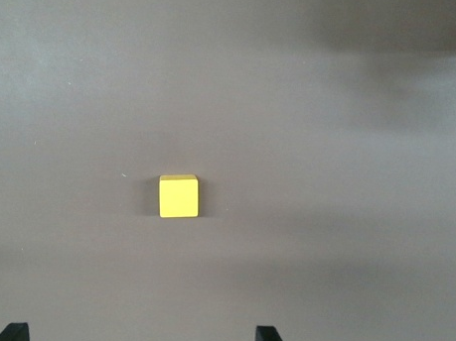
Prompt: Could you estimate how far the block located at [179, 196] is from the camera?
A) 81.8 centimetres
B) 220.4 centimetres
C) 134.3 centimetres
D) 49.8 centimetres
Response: D) 49.8 centimetres

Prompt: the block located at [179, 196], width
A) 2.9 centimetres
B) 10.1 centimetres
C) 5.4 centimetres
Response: C) 5.4 centimetres

